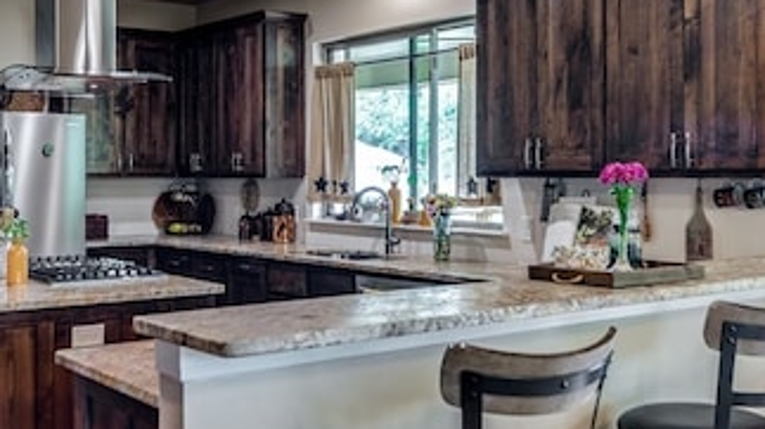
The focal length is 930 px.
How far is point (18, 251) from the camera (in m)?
3.904
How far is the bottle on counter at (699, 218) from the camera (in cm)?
393.8
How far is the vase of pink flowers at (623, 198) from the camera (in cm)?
277.7
